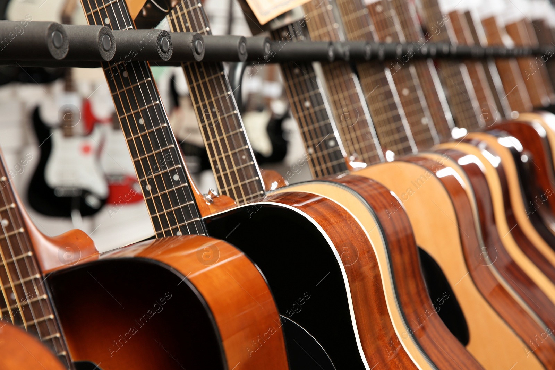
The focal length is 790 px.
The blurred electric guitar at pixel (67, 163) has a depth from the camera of 272.8 cm.
